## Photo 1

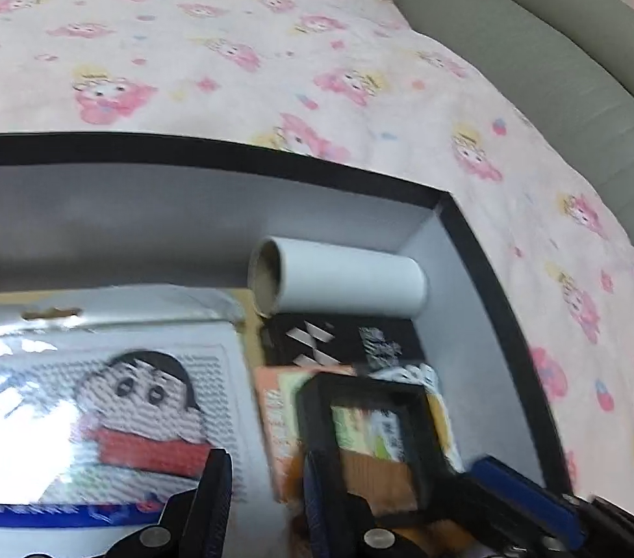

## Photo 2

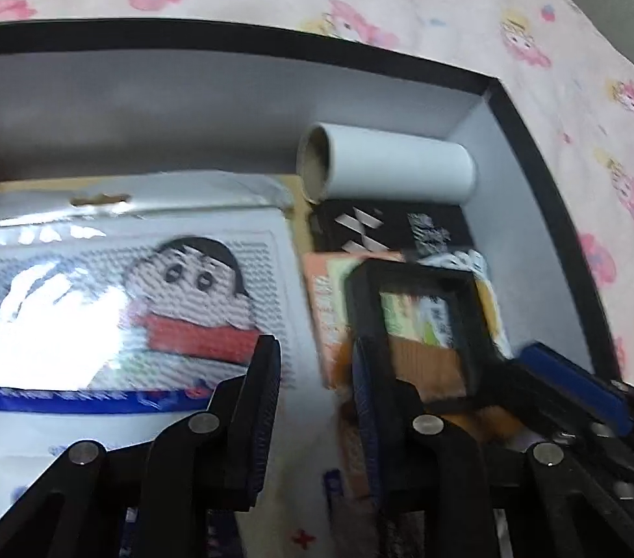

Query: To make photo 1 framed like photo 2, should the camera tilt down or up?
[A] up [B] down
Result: B
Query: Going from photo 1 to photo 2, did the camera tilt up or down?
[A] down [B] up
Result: A
